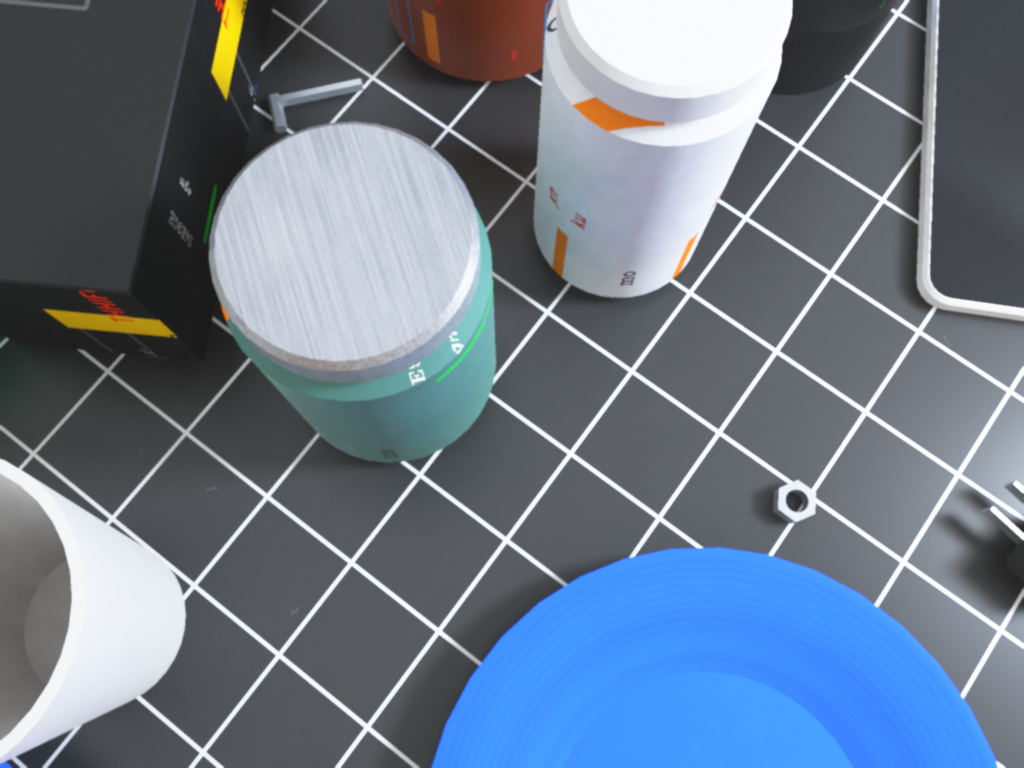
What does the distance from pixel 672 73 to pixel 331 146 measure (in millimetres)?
89

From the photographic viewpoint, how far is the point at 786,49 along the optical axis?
0.35 metres

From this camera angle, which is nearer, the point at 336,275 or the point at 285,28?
the point at 336,275

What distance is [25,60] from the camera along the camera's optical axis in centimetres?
29.8

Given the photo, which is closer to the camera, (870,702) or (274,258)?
(274,258)

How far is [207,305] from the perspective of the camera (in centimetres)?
34.2

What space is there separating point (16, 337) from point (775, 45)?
276mm

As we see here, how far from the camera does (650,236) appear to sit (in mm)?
294

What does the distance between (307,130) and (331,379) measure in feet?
0.22

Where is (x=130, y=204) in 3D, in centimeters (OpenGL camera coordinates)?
(-11.7, 5.5, -28.4)

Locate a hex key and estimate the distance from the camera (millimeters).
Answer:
(307, 97), 370 millimeters

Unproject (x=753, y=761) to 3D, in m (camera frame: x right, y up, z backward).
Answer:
(0.079, -0.124, -0.305)

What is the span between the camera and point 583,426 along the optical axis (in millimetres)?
339

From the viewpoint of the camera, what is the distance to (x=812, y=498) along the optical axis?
32.5 cm

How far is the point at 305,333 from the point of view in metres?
0.23

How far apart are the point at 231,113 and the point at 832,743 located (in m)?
0.31

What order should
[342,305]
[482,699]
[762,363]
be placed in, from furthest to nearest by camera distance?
[762,363] > [482,699] > [342,305]

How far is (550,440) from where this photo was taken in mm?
337

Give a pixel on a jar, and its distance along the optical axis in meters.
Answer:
[360, 287], 0.232 meters
